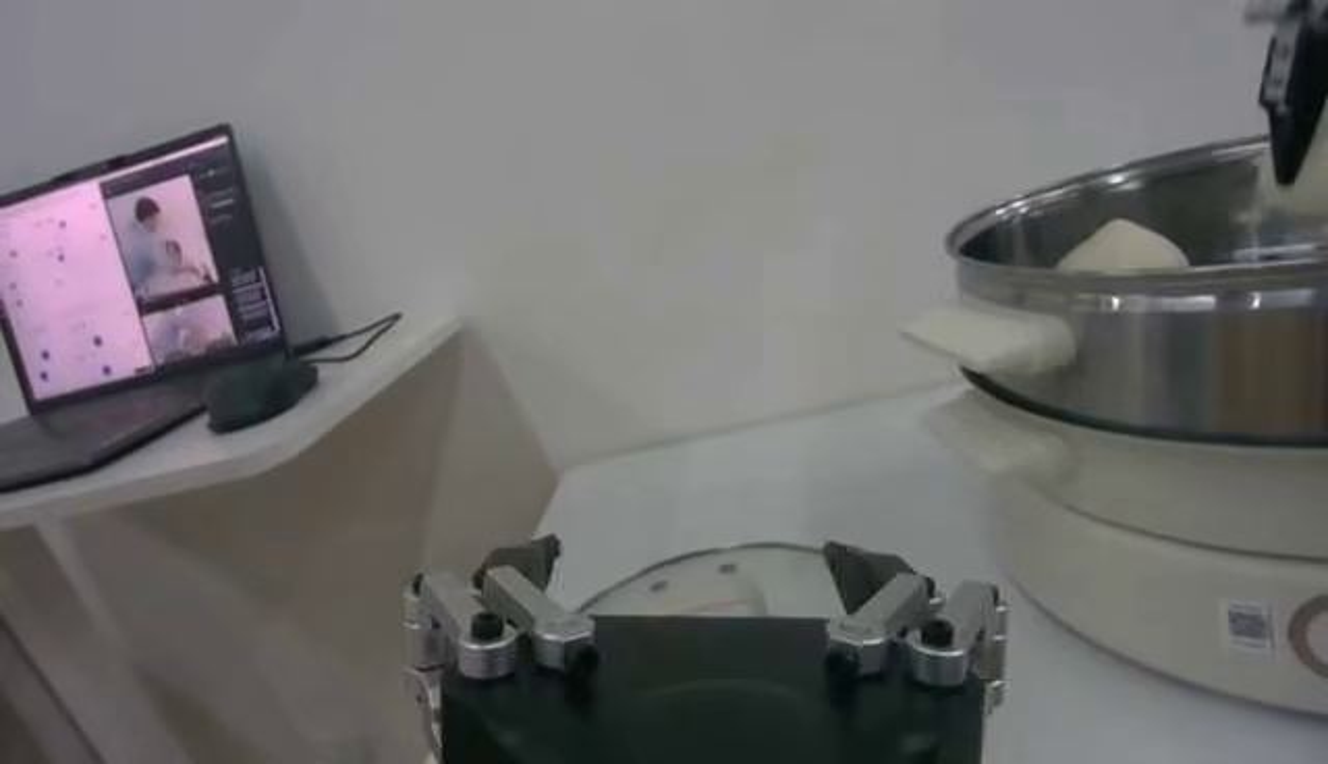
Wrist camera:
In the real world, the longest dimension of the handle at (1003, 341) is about 8.3 cm.
